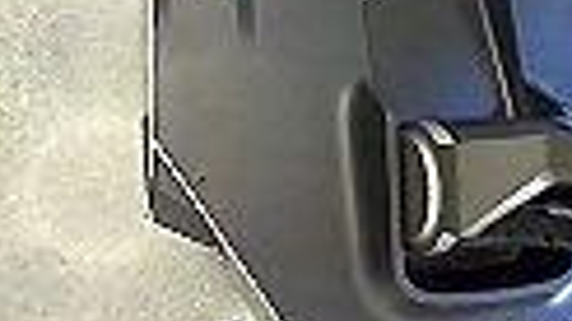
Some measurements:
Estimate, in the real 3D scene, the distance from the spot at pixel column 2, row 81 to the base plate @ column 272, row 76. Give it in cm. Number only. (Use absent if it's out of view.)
50.0

